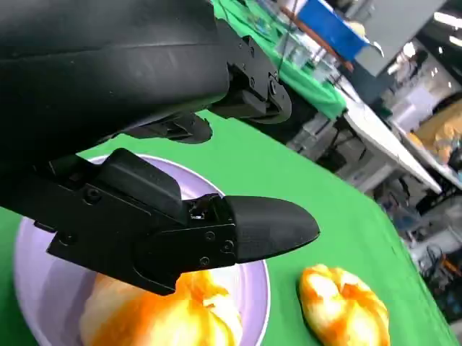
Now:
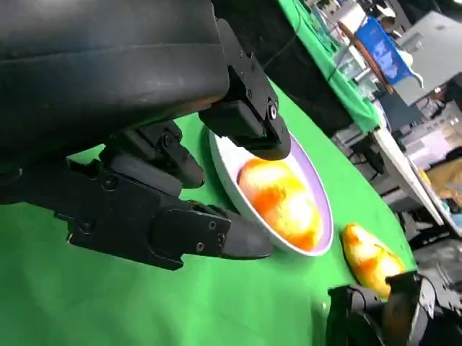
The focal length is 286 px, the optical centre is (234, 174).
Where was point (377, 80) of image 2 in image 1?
[334, 59]
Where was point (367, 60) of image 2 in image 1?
[317, 41]
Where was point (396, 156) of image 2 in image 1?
[375, 132]
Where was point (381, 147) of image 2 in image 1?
[355, 129]
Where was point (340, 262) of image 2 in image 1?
[298, 332]
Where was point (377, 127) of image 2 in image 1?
[345, 109]
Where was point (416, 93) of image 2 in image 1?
[380, 62]
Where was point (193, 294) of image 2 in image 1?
out of view
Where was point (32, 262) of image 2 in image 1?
out of view
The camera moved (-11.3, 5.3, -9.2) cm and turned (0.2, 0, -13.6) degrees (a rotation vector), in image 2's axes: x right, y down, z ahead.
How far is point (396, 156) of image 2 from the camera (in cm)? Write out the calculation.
In image 1: (375, 132)
Lens distortion: small
With the camera's turn undone = (375, 132) rotated by (-0.2, 0, 13.6) degrees = (381, 167)
Disparity in x = 381 - 396 = -15 px
Pixels from centre = 381 - 234 = 147 px
Depth = (focal length * move right - pixels from centre * move ahead) / disparity = (286 * (-11.3) - 147 * (-9.2)) / (-15) = (-3231.8 - (-1352.4)) / (-15) = -1879.4 / (-15) = 125.3 cm
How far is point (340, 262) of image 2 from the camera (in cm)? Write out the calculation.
In image 1: (298, 332)
Lens distortion: small
With the camera's turn undone = (298, 332) rotated by (-0.2, 0, 13.6) degrees = (259, 344)
Disparity in y = 344 - 262 = 82 px
Pixels from centre = 344 - 174 = 170 px
Depth = (focal length * move down - pixels from centre * move ahead) / disparity = (286 * 5.3 - 170 * (-9.2)) / 82 = (1515.8 - (-1564)) / 82 = 3079.8 / 82 = 37.6 cm
